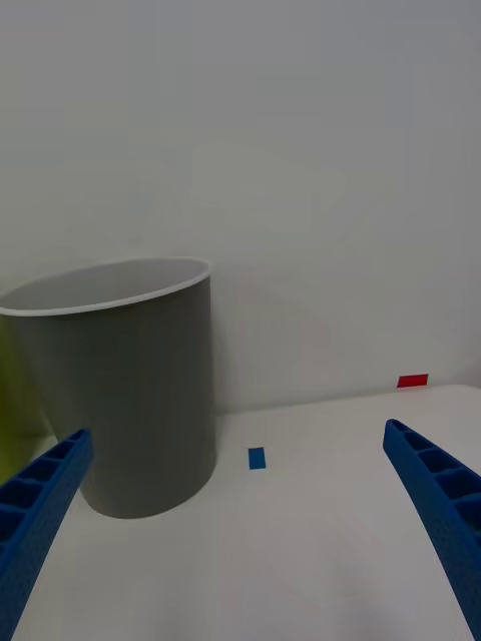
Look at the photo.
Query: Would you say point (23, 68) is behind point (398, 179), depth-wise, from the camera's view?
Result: no
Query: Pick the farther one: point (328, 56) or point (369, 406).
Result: point (369, 406)
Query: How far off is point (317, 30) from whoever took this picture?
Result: 406 millimetres
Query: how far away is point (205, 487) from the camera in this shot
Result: 424 millimetres
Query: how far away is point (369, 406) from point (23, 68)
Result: 567 millimetres
